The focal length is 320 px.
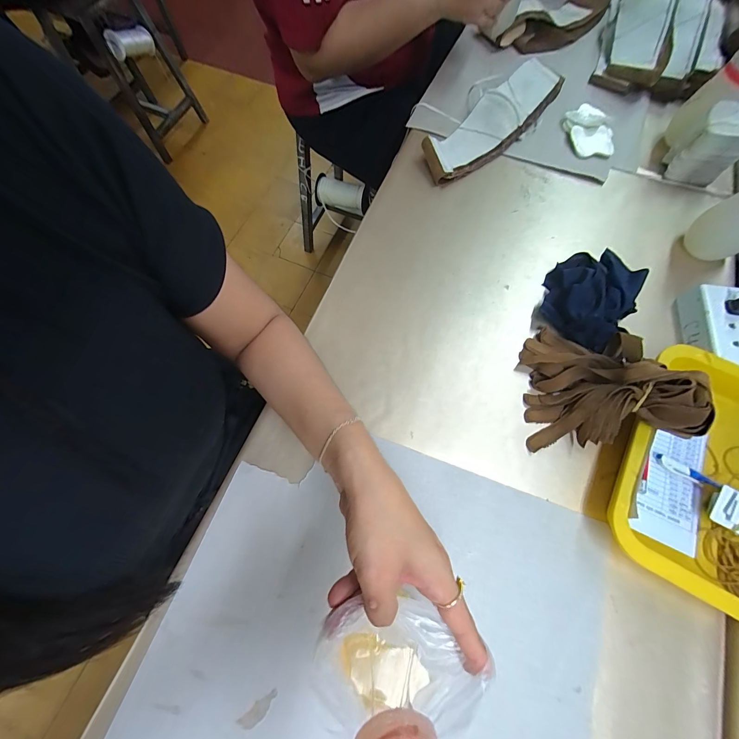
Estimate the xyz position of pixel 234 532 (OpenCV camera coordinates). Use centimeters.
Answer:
(-14.2, 17.2, 33.3)

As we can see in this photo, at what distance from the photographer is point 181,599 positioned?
0.312 meters

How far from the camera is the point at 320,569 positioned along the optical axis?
0.323 metres

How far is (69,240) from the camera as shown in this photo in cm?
14.8

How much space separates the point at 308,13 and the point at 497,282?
538 mm

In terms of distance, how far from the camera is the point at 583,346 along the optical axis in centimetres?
38.6

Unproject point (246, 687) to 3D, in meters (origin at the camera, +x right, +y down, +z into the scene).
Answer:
(-0.112, 0.290, 0.288)

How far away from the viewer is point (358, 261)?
18.23 inches

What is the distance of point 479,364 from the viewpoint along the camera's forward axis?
1.337 feet

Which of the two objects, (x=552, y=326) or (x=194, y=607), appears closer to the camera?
(x=194, y=607)

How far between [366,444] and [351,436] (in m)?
0.013

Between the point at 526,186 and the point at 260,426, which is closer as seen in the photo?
the point at 260,426

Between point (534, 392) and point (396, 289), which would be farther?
point (396, 289)

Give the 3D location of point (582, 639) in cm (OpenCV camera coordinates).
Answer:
(20.6, 26.1, 30.6)

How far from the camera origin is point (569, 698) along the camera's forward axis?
29.1 centimetres

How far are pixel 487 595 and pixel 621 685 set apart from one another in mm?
136

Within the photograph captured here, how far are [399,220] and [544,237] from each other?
0.714 feet

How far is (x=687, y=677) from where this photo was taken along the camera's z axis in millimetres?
298

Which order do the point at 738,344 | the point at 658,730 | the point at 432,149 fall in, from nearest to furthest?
the point at 658,730
the point at 738,344
the point at 432,149

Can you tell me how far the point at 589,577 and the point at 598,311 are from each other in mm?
295

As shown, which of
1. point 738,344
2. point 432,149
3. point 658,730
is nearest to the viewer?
point 658,730

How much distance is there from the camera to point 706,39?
0.557 m

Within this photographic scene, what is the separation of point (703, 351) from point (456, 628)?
1.374ft
